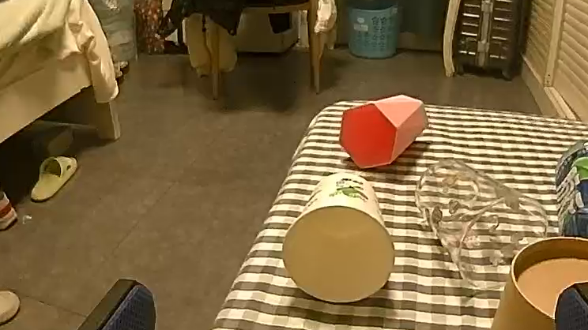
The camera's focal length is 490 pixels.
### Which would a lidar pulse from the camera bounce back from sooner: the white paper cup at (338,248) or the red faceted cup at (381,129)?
the white paper cup

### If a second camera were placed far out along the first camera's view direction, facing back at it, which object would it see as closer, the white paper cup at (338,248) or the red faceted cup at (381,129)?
the red faceted cup

